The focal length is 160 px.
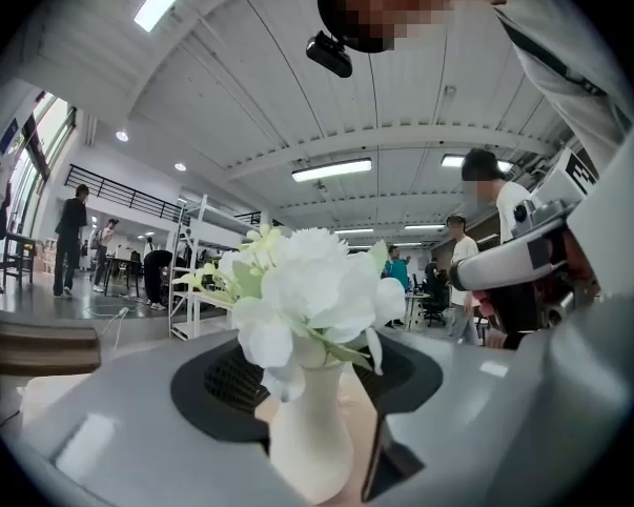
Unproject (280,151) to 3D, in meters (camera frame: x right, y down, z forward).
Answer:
(-0.552, -1.546, 2.130)

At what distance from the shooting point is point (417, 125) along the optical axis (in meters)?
1.500

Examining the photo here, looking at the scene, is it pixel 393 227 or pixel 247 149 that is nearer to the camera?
pixel 247 149

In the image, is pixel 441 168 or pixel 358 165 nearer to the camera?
pixel 358 165

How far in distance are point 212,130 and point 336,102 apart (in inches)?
66.55

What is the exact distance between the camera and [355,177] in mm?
2856

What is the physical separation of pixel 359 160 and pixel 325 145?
0.500 m

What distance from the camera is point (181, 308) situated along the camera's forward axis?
1995 millimetres

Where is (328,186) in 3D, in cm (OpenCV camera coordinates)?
(25.2, -142.9, 323.7)

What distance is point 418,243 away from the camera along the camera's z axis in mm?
4489

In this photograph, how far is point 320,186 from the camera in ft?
8.413

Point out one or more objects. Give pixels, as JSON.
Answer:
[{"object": "flowers", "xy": [308, 289]}, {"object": "vase", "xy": [308, 434]}]

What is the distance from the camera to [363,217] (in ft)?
14.594

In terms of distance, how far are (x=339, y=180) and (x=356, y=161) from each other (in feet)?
3.624

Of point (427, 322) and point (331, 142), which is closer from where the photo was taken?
point (331, 142)

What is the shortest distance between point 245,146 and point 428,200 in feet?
13.363

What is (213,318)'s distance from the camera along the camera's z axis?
2.407 m

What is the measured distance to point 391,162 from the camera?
2.340 meters
